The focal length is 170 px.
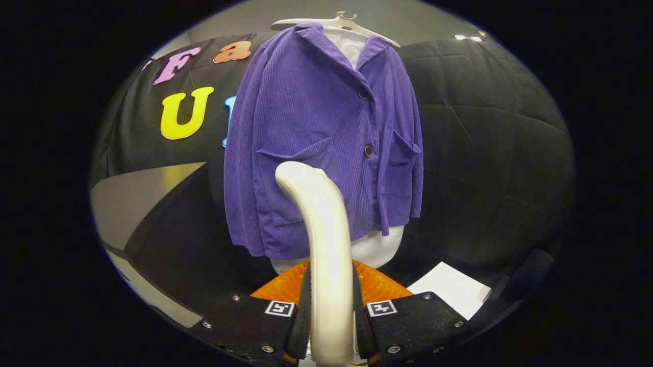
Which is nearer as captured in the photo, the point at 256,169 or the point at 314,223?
the point at 314,223

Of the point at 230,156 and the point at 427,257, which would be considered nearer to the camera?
the point at 230,156

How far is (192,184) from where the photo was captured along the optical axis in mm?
198

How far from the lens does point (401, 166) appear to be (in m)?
0.32

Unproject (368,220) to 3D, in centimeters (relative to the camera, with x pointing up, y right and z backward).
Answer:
(-7.0, 7.4, -31.9)

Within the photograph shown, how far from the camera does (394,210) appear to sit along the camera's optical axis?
0.35 meters

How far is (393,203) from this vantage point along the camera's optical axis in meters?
0.35

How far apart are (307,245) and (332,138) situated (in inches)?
8.62

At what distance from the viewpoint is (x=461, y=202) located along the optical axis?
552 mm

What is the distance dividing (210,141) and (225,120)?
14.1cm

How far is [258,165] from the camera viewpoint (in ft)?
0.77

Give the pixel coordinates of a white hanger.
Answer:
[336, 23]

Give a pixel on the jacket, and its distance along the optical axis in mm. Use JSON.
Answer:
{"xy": [317, 137], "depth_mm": 253}

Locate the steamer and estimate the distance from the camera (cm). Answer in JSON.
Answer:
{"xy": [324, 240], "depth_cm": 11.7}

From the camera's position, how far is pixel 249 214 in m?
0.25

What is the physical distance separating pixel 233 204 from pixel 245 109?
182 millimetres

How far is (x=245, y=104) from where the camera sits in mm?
204

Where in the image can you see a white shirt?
(350, 46)

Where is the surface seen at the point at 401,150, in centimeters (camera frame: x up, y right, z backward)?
(8.9, 13.7, -29.7)

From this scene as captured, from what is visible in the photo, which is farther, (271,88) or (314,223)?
(271,88)

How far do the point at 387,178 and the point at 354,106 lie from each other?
16.7cm
